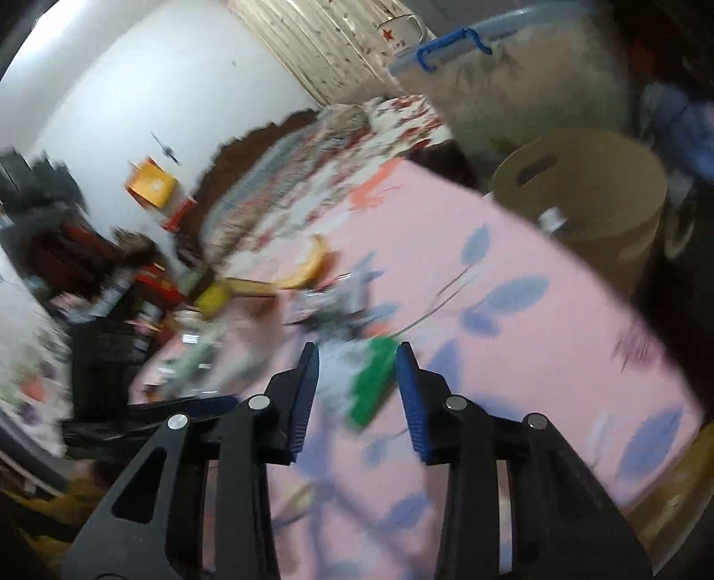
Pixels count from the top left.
Input: What's the depth to pixel (x=284, y=108)?
Output: 2.09 m
Input: Is pixel (x=457, y=339) more remote from the camera than pixel (x=209, y=251)? True or false?
Output: false
Input: Find the real distance, not the image one, between pixel (x=209, y=251) and pixel (x=457, y=119).
Output: 1.48 m
